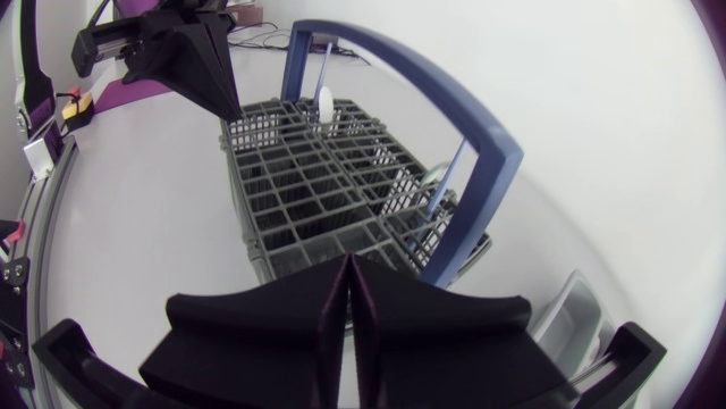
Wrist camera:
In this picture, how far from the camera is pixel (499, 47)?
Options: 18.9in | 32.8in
18.9in
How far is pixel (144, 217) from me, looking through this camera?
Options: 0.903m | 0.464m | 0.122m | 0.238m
0.238m
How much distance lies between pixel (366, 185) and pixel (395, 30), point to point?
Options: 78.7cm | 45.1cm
78.7cm
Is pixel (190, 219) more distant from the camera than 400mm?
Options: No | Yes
No
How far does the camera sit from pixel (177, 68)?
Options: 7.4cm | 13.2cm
13.2cm
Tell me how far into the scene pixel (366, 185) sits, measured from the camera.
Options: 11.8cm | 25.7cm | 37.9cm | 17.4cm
17.4cm
